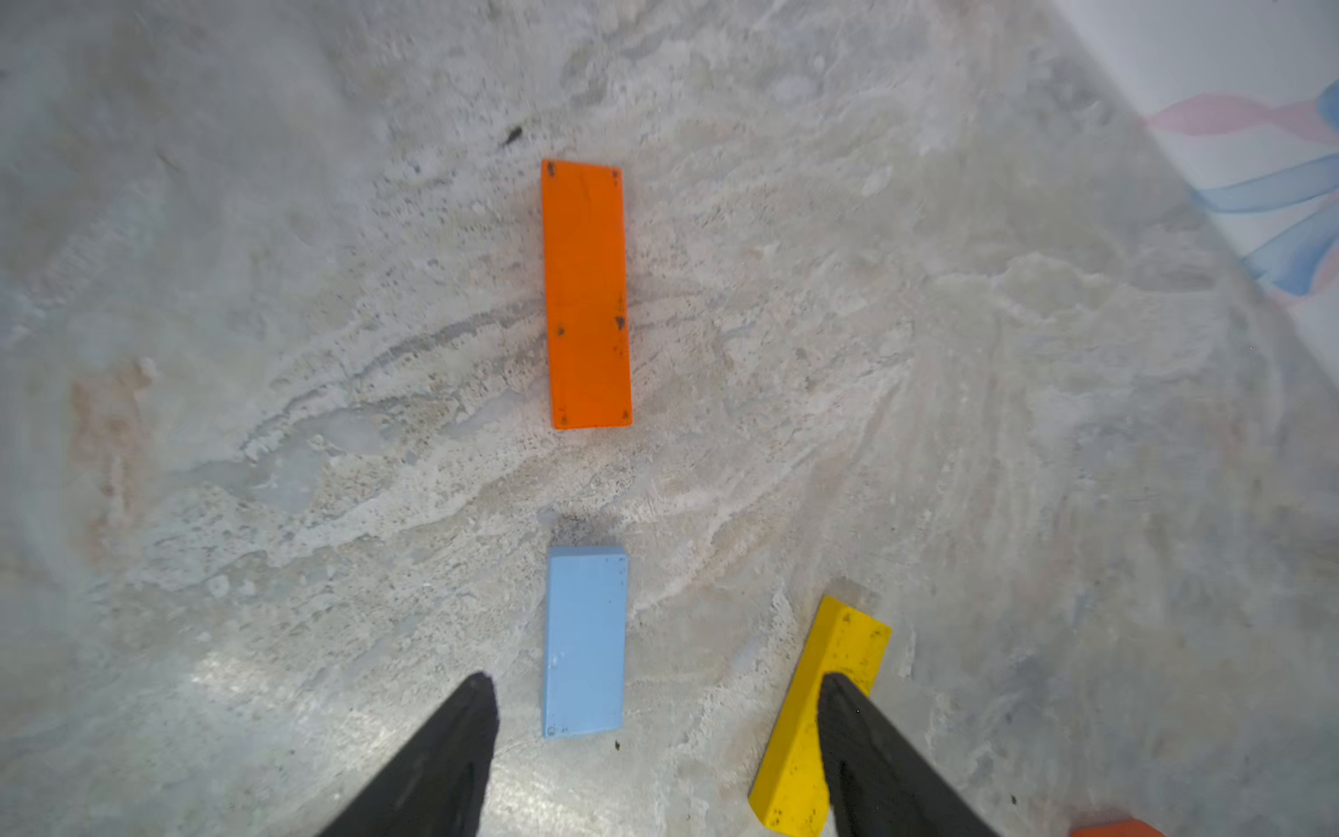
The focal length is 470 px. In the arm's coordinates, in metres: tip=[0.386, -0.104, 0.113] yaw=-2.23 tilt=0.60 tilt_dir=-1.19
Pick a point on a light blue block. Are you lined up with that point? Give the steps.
Light blue block: pixel (586, 641)
Spot straight below the gripper: (589, 585)
Offset right in the picture ≈ -0.001 m
Offset up in the picture ≈ -0.018 m
Picture right, in the arm's axes = (cos(yaw), sin(yaw)) = (cos(-2.23), sin(-2.23)) = (-0.612, -0.790)
Picture up, in the arm's axes = (-sin(yaw), cos(yaw)) = (0.790, -0.612)
Move = offset right * picture right + offset up * picture up = -0.001 * (-0.612, -0.790) + (-0.018) * (0.790, -0.612) = (-0.014, 0.012) m
Target = tip + move = (0.386, -0.104) + (-0.014, 0.012) = (0.372, -0.092) m
Length of the move = sqrt((-0.014)^2 + 0.012^2) = 0.018 m
Lined up (within 0.02 m)? 0.018 < 0.02, so yes
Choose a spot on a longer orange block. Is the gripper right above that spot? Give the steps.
Longer orange block: pixel (586, 294)
Spot straight below the gripper: (589, 585)
Offset right in the picture ≈ -0.002 m
Offset up in the picture ≈ 0.097 m
Picture right, in the arm's axes = (cos(yaw), sin(yaw)) = (cos(-2.23), sin(-2.23)) = (-0.612, -0.790)
Picture up, in the arm's axes = (-sin(yaw), cos(yaw)) = (0.790, -0.612)
Move = offset right * picture right + offset up * picture up = -0.002 * (-0.612, -0.790) + 0.097 * (0.790, -0.612) = (0.078, -0.058) m
Target = tip + move = (0.386, -0.104) + (0.078, -0.058) = (0.464, -0.162) m
Length of the move = sqrt(0.078^2 + (-0.058)^2) = 0.097 m
Lined up (within 0.02 m)? 0.097 >= 0.02, so no
